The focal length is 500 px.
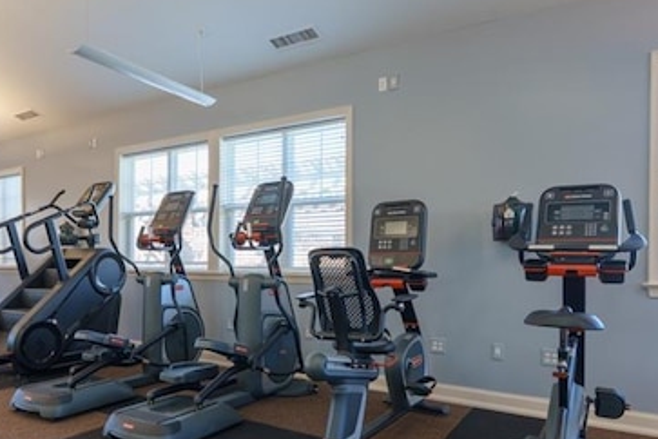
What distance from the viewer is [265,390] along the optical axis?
4196mm

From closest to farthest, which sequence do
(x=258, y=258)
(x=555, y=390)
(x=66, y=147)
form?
(x=555, y=390), (x=258, y=258), (x=66, y=147)

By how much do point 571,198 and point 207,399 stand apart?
2735mm

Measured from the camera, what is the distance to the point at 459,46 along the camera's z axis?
453cm

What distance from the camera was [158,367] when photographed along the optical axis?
4379 mm

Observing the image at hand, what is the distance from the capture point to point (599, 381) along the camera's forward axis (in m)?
3.85

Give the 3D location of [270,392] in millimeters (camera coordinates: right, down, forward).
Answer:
(-519, 1515, 4246)

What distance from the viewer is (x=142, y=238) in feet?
15.3

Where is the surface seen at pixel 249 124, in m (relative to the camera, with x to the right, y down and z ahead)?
(-0.89, -1.00, 5.44)

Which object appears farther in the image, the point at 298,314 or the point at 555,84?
the point at 298,314

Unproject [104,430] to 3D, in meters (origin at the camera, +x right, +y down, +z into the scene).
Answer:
(-1.48, 1.39, 3.05)

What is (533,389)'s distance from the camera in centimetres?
401

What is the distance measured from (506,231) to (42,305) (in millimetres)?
3816

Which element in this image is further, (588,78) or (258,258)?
(258,258)

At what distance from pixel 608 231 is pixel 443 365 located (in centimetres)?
197

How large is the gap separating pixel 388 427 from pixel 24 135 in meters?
7.01

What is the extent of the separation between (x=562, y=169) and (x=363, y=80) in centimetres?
187

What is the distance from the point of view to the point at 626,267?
2.75m

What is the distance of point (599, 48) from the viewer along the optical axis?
4056 millimetres

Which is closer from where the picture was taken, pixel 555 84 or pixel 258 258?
pixel 555 84

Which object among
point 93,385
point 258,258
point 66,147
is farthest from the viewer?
point 66,147

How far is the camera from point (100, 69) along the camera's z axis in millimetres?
5374

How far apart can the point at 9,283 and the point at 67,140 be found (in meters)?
2.65
